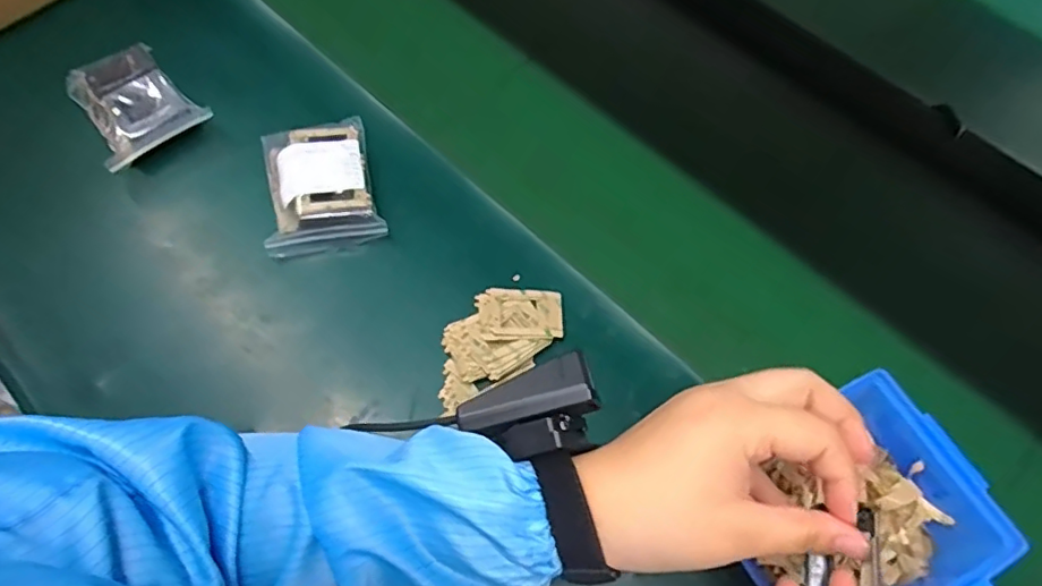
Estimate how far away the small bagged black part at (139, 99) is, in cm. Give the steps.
Edge pixels: (105, 166), (209, 107)
Real span ≈ 9.8 cm
Apparent span = √((209 − 105)² + (166 − 107)²) = 120 px
Focal length ≈ 640 px
Distance = focal length × real span ÷ apparent span = 640 × 9.8 ÷ 120 = 52.3 cm
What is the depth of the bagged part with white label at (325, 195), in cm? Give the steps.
Edge pixels: (302, 127), (328, 251)
Real span ≈ 9.8 cm
Apparent span = √((328 − 302)² + (251 − 127)²) = 127 px
Distance = focal length × real span ÷ apparent span = 640 × 9.8 ÷ 127 = 49.4 cm
